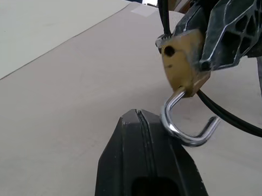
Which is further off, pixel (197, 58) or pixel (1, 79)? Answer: Pixel (1, 79).
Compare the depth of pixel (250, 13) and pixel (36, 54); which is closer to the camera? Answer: Pixel (250, 13).
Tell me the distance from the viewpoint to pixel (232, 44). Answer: 96 millimeters.
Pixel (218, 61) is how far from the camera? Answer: 90 millimeters.
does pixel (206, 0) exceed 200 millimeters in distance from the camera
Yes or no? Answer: No.
